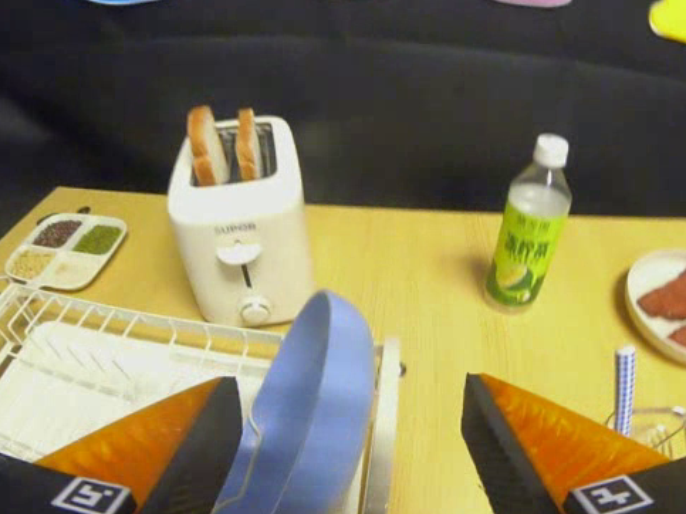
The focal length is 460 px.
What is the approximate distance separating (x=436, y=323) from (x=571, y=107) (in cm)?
41.3

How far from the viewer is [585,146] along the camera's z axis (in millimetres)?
626

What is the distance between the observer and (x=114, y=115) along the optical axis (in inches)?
24.64

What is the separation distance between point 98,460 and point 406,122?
0.603 meters

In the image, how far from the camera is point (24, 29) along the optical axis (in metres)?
0.510

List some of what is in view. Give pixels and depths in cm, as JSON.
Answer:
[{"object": "dish rack", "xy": [10, 364], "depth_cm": 40.0}]

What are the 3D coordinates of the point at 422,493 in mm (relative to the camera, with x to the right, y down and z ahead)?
(60, 222, 327)

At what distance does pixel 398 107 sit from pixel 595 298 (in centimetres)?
38.2

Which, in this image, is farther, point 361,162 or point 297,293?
point 361,162

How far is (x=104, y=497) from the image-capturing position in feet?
0.237

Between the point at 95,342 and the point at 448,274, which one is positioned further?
the point at 448,274

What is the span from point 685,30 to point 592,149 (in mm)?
279

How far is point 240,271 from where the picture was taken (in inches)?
16.02

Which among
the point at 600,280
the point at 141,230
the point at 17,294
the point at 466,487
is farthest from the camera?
the point at 141,230

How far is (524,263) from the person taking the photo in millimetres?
421

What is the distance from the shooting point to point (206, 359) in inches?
16.84

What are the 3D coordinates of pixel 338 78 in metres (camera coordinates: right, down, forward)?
(-0.007, -0.267, 0.569)

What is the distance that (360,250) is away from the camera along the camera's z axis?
22.29 inches
